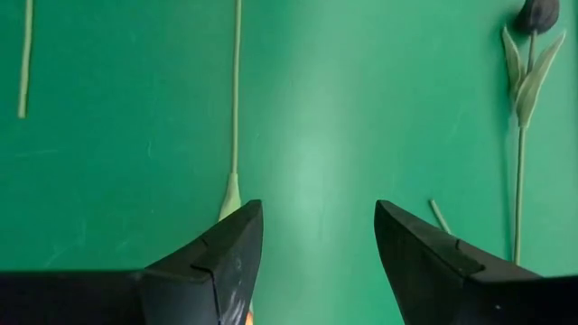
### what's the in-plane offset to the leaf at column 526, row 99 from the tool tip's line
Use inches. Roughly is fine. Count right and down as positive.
[+9, -1]

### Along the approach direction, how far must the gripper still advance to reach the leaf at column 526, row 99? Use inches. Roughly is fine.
8

